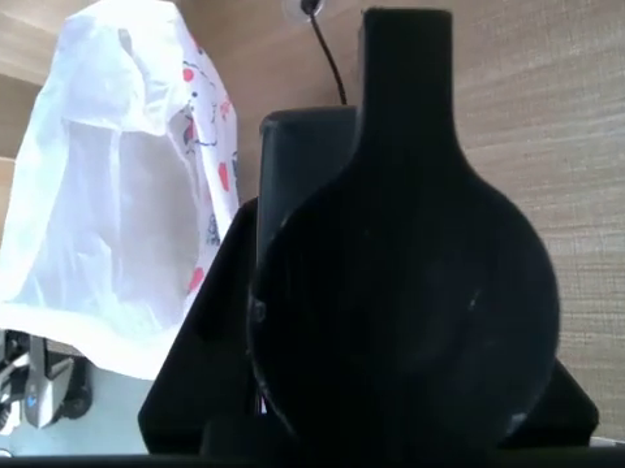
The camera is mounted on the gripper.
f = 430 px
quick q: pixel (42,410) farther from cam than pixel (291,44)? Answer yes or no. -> yes
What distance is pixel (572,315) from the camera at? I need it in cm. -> 29.2 cm
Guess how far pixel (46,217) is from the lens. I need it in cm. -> 37.8 cm
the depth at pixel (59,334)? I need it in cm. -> 37.9 cm
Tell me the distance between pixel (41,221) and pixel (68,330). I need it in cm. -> 10.2 cm
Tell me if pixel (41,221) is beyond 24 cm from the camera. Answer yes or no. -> yes
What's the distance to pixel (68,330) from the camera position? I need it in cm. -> 38.2 cm
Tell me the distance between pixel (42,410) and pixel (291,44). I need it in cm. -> 226.6 cm
